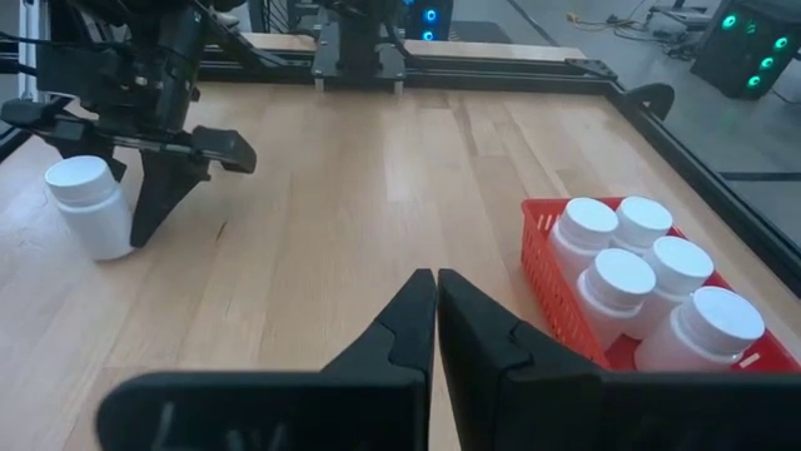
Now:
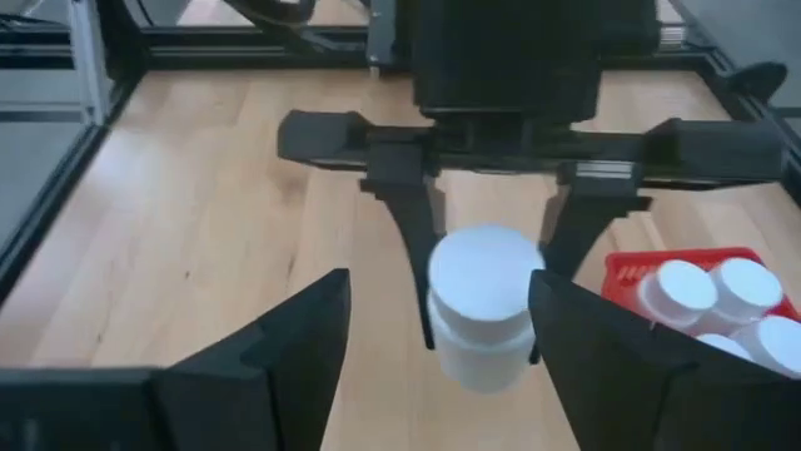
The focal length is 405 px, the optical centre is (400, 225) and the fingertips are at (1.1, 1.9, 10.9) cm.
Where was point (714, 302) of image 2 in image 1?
[617, 225]
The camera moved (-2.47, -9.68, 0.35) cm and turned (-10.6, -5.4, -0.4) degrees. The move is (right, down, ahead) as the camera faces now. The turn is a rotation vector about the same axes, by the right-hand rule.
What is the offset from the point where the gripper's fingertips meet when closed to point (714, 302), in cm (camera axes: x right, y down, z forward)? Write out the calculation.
Match in image 1: (617, 225)
Lens distortion: small
Without the rotation = (617, 225) rotated by (10.6, 5.4, 0.4) degrees = (674, 149)
Shift in y = 149 - 302 = -153 px
Pixels from centre = 149 - 225 = -76 px
Depth = (focal length * move down - pixels from centre * move ahead) / shift = (405 * (-9.68) - (-76) * 0.35) / (-153) = (-3920.4 - (-26.6)) / (-153) = -3893.8 / (-153) = 25.4 cm
Right of the camera ≈ 20.0 cm
Down from the camera ≈ 4.9 cm
Offset = (right, down, depth) - fingertips = (20.0, 4.9, 25.4) - (1.1, 1.9, 10.9) = (18.9, 3.0, 14.5) cm
If I closed now, would that point be between the fingertips? no
